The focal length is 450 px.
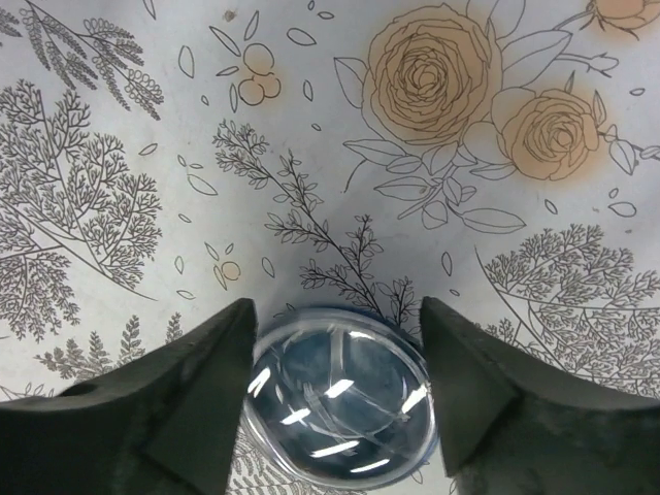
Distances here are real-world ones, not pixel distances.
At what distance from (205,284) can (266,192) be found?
0.043 m

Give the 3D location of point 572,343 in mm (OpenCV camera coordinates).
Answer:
(87, 34, 156)

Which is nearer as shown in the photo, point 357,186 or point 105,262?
point 357,186

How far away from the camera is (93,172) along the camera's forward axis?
0.155 metres

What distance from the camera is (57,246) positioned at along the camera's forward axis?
0.168 m

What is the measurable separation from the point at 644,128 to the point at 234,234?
5.22 inches

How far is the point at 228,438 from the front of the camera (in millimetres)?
112

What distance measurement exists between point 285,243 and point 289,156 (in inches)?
1.20

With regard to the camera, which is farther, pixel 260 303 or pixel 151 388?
pixel 260 303

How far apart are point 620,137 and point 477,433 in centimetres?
10.0

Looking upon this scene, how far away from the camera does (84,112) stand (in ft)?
0.485

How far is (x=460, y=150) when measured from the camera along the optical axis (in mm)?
137

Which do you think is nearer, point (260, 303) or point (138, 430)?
point (138, 430)

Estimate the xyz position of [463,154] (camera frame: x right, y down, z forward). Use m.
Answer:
(0.041, -0.029, 0.138)

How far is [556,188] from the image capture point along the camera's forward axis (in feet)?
0.452

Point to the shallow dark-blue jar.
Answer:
(339, 397)

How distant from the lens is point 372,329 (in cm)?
16.2

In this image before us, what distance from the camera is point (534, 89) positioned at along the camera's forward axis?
0.421 feet
